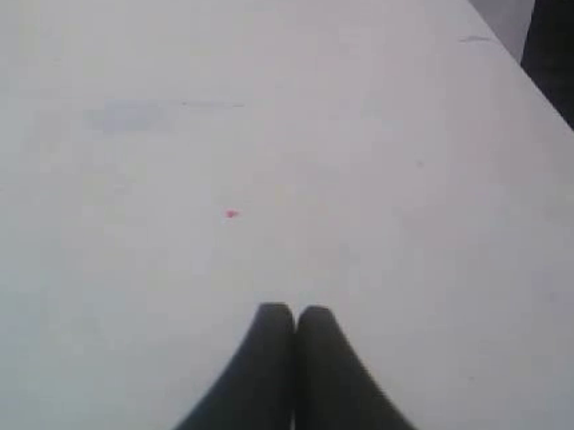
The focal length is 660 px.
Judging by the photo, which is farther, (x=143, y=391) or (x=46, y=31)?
(x=46, y=31)

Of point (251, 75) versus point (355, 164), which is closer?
point (355, 164)

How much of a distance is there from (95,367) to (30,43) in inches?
13.90

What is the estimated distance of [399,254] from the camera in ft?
1.12

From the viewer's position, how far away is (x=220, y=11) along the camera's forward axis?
59.6 centimetres

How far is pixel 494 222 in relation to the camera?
36.0cm

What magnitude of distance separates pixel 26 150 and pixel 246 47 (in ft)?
0.65

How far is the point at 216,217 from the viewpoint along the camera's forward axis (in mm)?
370

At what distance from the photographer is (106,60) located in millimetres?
522

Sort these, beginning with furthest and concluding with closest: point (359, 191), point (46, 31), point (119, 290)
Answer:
point (46, 31) → point (359, 191) → point (119, 290)

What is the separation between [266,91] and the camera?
0.48 meters

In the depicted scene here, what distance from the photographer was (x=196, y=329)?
309 millimetres

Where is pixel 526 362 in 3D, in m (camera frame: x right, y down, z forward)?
(0.103, 0.063, 0.288)

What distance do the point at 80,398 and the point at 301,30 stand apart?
378 millimetres

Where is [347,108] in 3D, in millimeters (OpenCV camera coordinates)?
(43, -75, 458)

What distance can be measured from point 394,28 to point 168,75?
0.20 metres

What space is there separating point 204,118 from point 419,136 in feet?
0.48

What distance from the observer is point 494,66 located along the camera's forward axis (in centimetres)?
50.1

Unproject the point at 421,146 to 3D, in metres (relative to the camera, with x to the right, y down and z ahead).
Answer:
(0.086, -0.044, 0.419)

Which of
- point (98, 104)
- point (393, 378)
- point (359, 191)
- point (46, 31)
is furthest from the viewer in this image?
point (46, 31)

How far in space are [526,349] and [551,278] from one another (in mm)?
49

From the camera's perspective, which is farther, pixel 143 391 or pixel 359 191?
pixel 359 191

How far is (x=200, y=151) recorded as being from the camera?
42.1 centimetres
